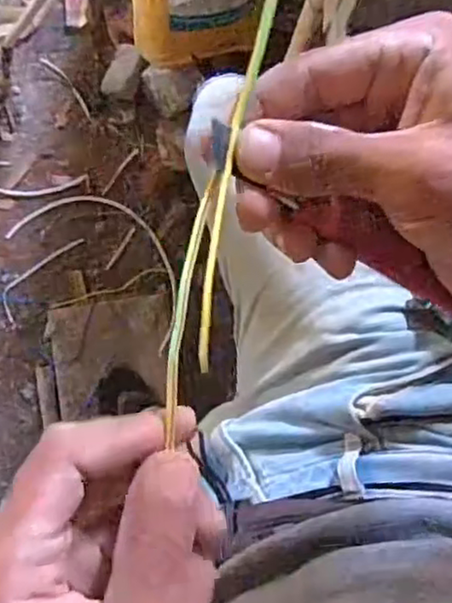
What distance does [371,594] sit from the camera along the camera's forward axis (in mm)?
318

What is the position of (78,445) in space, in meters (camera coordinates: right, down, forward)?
(-0.049, 0.048, 0.215)

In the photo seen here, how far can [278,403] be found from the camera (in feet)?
1.601

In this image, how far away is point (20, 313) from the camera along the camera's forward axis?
4.552 feet

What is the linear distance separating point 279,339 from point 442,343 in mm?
123

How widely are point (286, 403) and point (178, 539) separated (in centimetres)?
27.3

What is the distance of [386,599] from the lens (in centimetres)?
31.6

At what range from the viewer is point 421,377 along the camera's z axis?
444 millimetres

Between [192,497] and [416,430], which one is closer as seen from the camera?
[192,497]

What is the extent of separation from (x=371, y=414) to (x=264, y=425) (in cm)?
9.0

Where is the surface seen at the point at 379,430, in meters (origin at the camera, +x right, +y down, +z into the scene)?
(0.103, 0.087, 0.438)

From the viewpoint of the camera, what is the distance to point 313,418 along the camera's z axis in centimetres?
47.0

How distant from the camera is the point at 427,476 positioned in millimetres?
412

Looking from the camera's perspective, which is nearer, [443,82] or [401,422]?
[443,82]

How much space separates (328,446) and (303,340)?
82 mm

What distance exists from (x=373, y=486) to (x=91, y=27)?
1.225m

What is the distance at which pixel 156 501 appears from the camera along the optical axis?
0.218 meters

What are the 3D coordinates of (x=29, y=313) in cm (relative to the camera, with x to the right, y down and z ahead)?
(-42.2, 2.7, 138.8)

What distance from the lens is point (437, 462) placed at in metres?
0.414

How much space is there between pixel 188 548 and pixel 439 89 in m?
0.177

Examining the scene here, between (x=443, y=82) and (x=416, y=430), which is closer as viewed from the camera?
(x=443, y=82)

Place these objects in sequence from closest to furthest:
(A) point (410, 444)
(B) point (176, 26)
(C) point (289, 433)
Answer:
(A) point (410, 444)
(C) point (289, 433)
(B) point (176, 26)

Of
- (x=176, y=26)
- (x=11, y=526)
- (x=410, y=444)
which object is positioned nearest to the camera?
(x=11, y=526)
